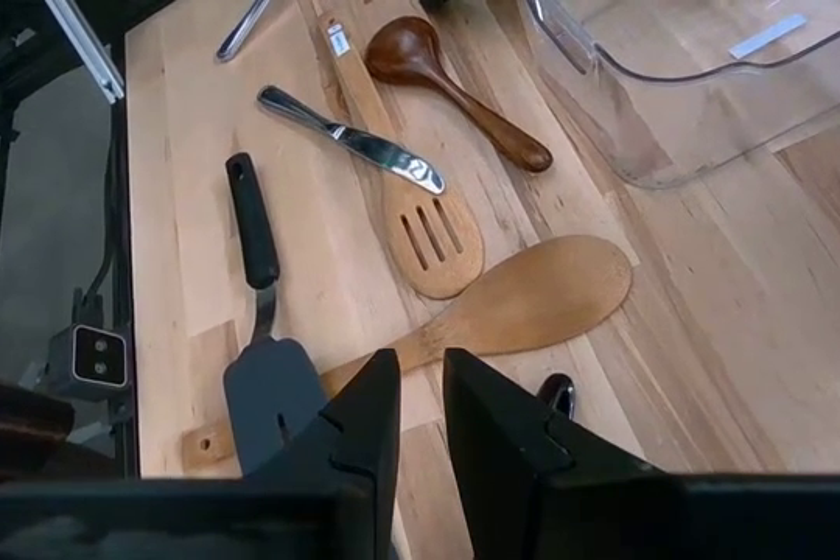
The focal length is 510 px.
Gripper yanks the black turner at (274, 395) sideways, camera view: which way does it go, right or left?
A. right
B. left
A. right

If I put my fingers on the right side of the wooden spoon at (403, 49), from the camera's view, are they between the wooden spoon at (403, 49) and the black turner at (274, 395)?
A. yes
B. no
B. no

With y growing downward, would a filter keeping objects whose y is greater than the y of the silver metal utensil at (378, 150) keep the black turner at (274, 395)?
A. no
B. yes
B. yes

